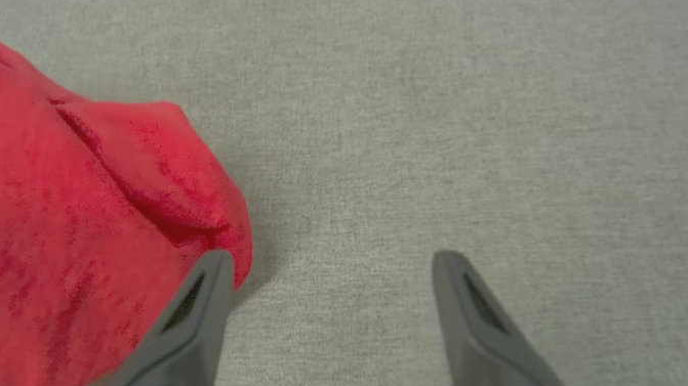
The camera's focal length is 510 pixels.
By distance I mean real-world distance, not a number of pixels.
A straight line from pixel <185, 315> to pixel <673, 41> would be 273 mm long.
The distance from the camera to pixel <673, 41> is 256 mm.
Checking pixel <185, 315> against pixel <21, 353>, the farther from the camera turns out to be pixel <21, 353>.
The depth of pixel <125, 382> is 71 mm.
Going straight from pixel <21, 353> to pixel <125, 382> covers 101 mm.
